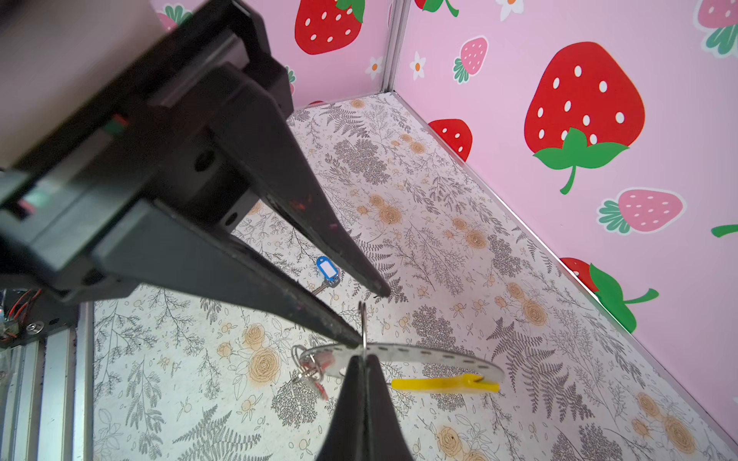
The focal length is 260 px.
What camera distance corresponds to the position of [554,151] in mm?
477

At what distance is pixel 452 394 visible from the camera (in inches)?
13.82

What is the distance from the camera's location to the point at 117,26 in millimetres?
61

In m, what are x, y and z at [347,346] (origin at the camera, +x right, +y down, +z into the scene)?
(-0.006, 0.041, 0.093)

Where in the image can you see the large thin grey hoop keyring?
(419,354)

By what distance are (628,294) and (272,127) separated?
619 mm

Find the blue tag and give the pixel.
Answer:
(327, 269)

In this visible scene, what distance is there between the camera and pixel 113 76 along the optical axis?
6.9 cm

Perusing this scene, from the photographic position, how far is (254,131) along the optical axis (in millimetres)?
75

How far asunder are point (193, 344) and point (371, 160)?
0.454m

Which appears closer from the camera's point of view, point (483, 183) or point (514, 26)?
point (514, 26)

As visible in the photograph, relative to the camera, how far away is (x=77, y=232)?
0.061 meters

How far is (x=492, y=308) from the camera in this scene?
16.87 inches

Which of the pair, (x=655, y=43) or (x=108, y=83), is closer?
(x=108, y=83)

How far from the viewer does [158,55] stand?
0.073m

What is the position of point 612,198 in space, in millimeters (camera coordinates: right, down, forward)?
(406, -40, 422)

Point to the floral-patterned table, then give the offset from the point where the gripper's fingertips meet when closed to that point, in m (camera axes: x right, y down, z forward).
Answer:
[439, 239], offset (0.143, -0.024, 0.399)

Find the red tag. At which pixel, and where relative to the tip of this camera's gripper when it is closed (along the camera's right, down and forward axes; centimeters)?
(321, 391), offset (-5.4, 14.6, 23.1)

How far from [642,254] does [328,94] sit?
0.757 metres

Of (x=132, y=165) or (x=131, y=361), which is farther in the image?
(x=131, y=361)

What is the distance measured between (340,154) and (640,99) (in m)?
0.500
